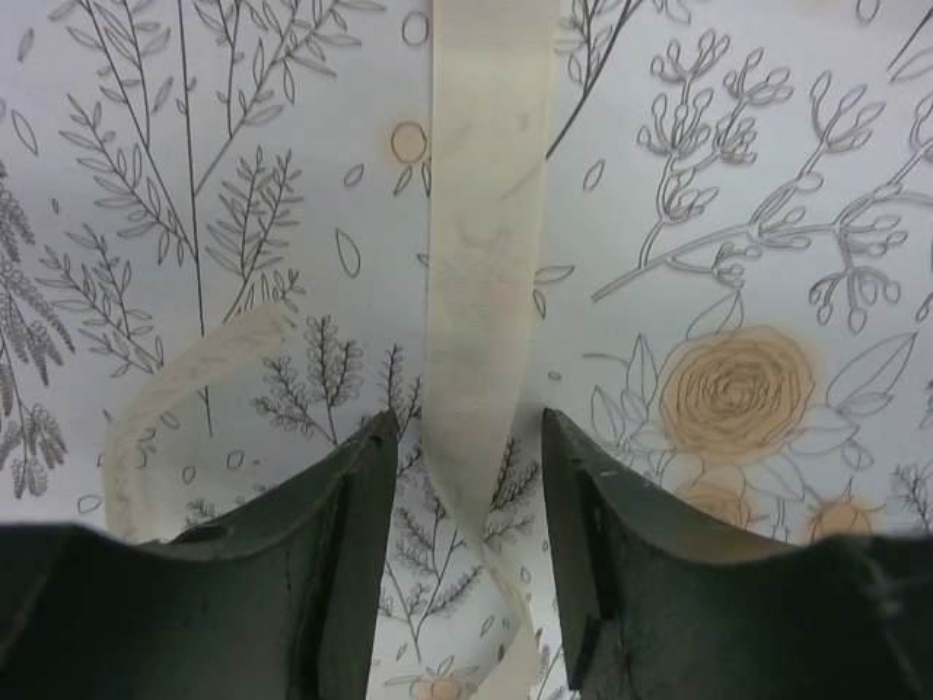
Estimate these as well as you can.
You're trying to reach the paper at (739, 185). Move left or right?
right

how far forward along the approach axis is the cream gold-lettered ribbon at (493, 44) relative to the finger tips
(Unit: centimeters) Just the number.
4.3

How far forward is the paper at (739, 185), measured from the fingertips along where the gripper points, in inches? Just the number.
1.1

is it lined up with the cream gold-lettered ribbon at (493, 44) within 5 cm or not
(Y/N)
N

